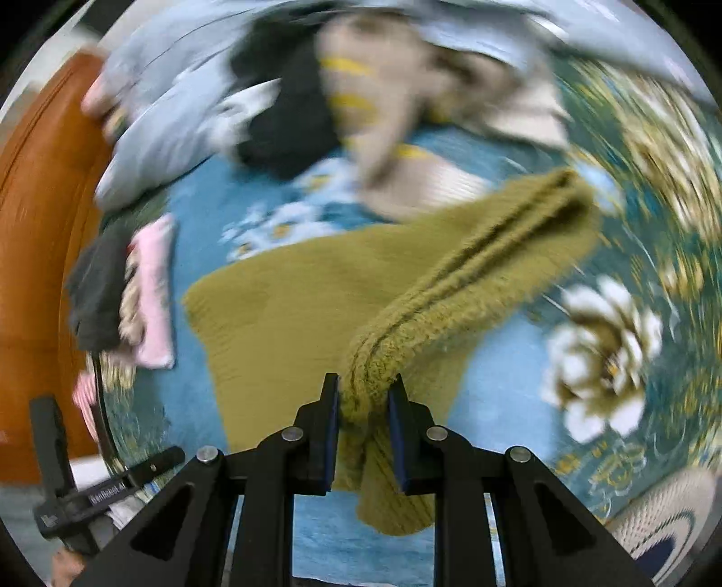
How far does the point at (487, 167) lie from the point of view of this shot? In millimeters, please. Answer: 258 mm
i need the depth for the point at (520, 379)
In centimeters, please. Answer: 22.7 cm
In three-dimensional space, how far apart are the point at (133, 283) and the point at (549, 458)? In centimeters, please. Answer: 66.7 cm
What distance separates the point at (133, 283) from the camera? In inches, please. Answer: 15.0 in
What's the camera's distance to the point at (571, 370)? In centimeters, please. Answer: 20.8 cm
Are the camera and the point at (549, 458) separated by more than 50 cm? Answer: No
